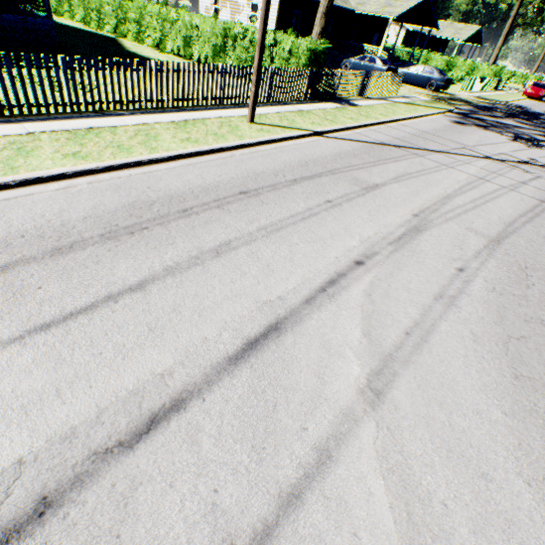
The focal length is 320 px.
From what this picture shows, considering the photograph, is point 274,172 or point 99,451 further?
point 274,172

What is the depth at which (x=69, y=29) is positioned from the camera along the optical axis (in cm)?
2130

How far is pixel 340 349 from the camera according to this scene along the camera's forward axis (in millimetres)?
3602

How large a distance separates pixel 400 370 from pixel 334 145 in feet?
26.8

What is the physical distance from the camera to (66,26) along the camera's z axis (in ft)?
73.0

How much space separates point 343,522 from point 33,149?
750 centimetres

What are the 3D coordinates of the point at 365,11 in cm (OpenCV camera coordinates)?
(866, -2449, 3003)

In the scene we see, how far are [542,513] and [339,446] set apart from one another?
65.2 inches

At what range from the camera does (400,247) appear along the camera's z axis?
5643mm

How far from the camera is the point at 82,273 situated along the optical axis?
3.75 meters

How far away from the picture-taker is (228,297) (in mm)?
3914

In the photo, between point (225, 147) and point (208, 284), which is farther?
point (225, 147)

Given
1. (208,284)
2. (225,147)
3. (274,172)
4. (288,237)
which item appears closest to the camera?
(208,284)

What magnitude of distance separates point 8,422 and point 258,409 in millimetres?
2001

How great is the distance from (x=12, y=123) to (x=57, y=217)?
414 centimetres

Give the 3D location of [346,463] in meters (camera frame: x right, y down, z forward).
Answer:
(0.61, 1.57, 2.68)

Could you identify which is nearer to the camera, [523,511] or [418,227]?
[523,511]

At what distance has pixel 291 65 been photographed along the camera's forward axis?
14.1 meters

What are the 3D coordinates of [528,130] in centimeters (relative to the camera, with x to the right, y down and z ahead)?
(1445, -807, 1878)

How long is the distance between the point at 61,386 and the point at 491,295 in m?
5.69

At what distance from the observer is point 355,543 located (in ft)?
7.47

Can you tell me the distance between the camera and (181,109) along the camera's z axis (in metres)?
9.79

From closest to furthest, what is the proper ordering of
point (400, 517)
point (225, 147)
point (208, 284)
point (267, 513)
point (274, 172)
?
point (267, 513)
point (400, 517)
point (208, 284)
point (274, 172)
point (225, 147)
